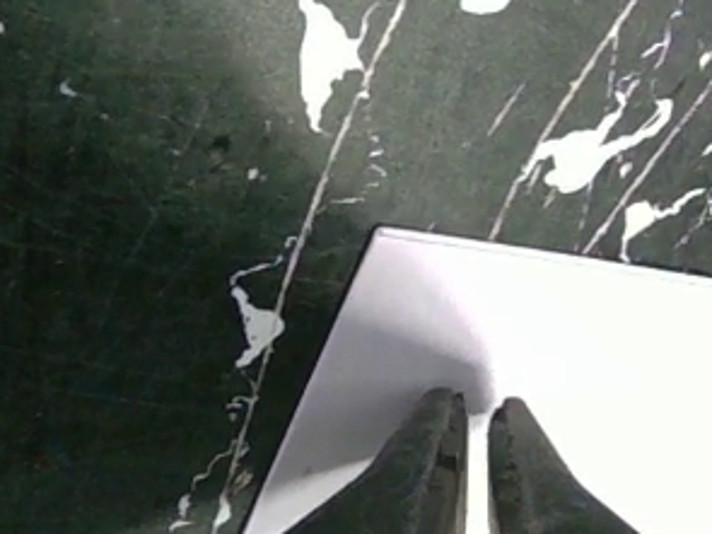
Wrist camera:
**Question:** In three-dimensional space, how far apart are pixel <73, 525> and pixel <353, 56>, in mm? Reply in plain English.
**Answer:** That's roughly 66 mm.

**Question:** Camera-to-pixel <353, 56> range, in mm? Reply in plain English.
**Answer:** Approximately 111 mm.

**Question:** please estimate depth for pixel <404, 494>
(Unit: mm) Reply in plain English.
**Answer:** Estimated at 104 mm.

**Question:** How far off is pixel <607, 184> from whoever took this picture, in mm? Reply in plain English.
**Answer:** Around 140 mm.

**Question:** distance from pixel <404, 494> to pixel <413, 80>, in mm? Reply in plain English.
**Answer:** The distance is about 45 mm.

